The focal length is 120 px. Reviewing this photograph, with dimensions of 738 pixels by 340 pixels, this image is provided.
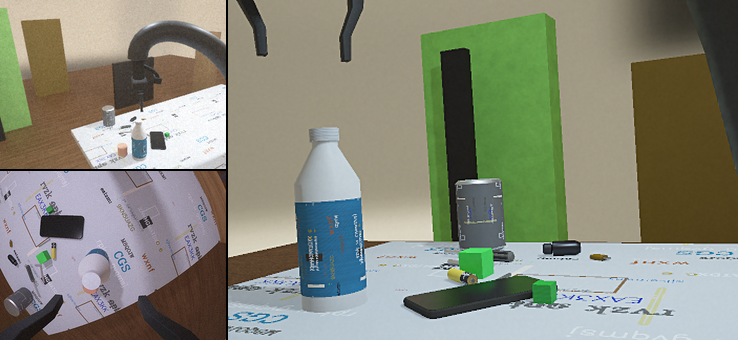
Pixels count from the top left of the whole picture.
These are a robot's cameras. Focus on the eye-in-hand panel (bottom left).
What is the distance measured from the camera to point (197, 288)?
1.214 meters

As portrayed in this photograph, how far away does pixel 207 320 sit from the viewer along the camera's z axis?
138.1 cm

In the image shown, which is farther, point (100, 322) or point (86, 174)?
point (100, 322)

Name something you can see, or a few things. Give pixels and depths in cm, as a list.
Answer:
- bottle (96, 265): 20.5 cm
- block (43, 256): 31.3 cm
- hex key (41, 271): 34.4 cm
- screwdriver (31, 277): 33.9 cm
- battery (53, 250): 33.0 cm
- phone (62, 226): 32.5 cm

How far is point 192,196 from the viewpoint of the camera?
0.344 meters

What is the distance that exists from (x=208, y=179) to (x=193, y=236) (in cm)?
25.1

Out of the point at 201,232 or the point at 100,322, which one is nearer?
the point at 201,232

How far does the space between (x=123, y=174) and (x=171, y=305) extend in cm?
142.3

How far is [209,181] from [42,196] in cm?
62.7

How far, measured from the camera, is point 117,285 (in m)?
0.378

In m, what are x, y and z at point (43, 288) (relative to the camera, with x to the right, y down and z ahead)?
(-0.255, 0.122, 0.362)

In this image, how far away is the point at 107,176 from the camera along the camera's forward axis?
12.40 inches

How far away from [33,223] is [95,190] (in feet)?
0.777

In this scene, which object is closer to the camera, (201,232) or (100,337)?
(201,232)

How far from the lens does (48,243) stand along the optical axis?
33.7 centimetres

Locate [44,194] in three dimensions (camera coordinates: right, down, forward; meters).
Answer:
(-0.227, -0.207, 0.307)

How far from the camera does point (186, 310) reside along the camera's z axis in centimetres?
126.2

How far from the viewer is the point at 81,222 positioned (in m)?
0.328
